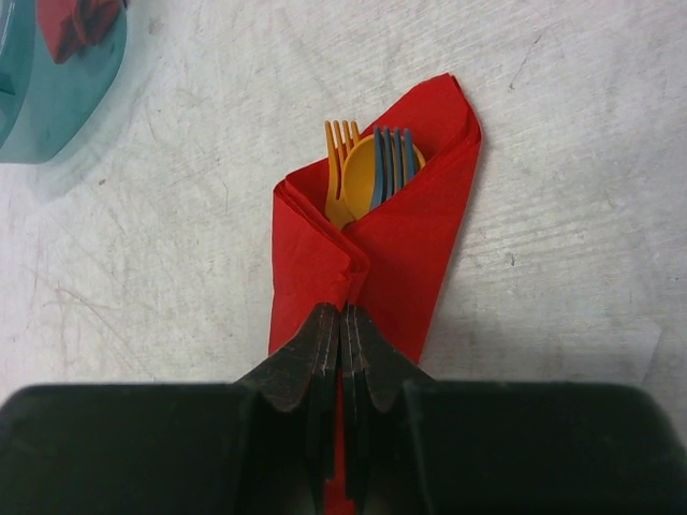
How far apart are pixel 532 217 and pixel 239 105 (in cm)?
18.2

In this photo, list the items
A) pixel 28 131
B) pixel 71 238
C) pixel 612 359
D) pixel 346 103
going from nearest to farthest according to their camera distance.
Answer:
1. pixel 612 359
2. pixel 346 103
3. pixel 28 131
4. pixel 71 238

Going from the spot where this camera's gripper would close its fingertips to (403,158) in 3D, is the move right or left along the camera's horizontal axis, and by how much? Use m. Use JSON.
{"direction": "right", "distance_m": 0.029}

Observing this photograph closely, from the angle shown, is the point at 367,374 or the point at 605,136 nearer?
the point at 367,374

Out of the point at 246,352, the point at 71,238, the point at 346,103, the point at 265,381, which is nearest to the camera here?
the point at 265,381

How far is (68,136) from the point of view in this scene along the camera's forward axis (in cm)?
37.3

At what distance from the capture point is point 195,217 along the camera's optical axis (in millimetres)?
276

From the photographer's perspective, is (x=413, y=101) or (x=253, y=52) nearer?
(x=413, y=101)

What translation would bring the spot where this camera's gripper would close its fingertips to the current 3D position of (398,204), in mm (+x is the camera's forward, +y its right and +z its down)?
(25, 26, -40)

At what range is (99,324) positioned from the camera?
0.34m

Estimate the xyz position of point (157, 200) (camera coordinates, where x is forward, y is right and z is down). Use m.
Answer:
(0.303, -0.132, -0.040)

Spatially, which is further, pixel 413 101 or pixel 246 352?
pixel 246 352

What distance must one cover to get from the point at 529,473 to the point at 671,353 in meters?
0.14

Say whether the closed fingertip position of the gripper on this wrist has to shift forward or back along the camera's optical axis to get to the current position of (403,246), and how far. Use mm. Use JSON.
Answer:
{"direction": "forward", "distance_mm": 26}

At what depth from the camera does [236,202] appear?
0.833 ft

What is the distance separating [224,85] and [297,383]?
23.6 centimetres

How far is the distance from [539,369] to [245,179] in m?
0.18

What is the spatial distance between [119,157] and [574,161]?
0.32 m

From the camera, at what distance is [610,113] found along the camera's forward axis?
14.6cm

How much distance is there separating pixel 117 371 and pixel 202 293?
0.12m

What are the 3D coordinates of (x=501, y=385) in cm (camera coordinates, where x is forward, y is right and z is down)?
(3.4, 1.3, 1.0)

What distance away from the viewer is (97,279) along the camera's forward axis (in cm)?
35.0

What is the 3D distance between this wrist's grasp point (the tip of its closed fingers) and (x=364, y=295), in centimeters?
3.0

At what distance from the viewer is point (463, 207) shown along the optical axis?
171 millimetres

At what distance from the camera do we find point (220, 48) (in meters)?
0.27

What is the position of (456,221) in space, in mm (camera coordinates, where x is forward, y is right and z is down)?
(171, 47, -14)

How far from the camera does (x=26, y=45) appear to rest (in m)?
0.26
